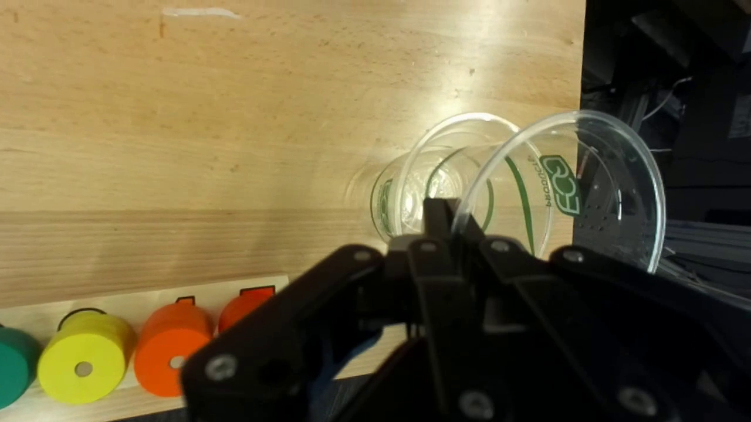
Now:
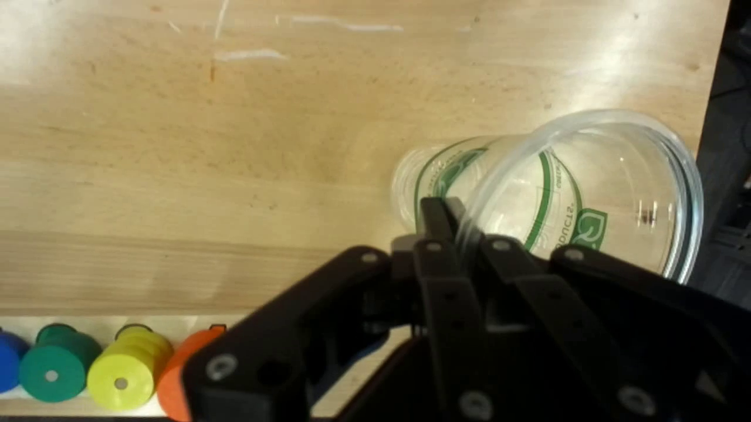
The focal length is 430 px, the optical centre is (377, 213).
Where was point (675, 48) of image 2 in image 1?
[555, 26]
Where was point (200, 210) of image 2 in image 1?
[155, 176]
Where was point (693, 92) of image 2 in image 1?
[571, 62]
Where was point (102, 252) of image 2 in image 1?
[33, 231]
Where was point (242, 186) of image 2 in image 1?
[200, 148]
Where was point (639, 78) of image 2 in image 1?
[534, 49]
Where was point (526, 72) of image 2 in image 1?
[452, 41]
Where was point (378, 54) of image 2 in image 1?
[327, 19]
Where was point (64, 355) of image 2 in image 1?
[1, 349]
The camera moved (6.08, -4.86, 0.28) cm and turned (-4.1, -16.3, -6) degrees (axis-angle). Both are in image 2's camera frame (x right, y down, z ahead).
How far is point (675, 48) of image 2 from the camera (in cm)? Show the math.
Match in image 1: (555, 26)
Lens distortion: small
Without the rotation = (555, 26) rotated by (4.1, 16.3, 6) degrees = (761, -22)
Shift in x = 761 - 675 = 86 px
Pixels from centre = 761 - 377 = 384 px
Depth = (focal length * move right - pixels from centre * move ahead) / shift = (430 * 6.08 - 384 * 0.28) / 86 = (2614.4 - 107.52) / 86 = 2506.88 / 86 = 29.1 cm
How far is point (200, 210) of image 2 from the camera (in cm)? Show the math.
Match in image 1: (155, 176)
Lens distortion: small
Without the rotation = (155, 176) rotated by (4.1, 16.3, 6) degrees = (298, 135)
Shift in x = 298 - 200 = 98 px
Pixels from centre = 298 - 377 = -79 px
Depth = (focal length * move right - pixels from centre * move ahead) / shift = (430 * 6.08 - (-79) * 0.28) / 98 = (2614.4 - (-22.12)) / 98 = 2636.52 / 98 = 26.9 cm
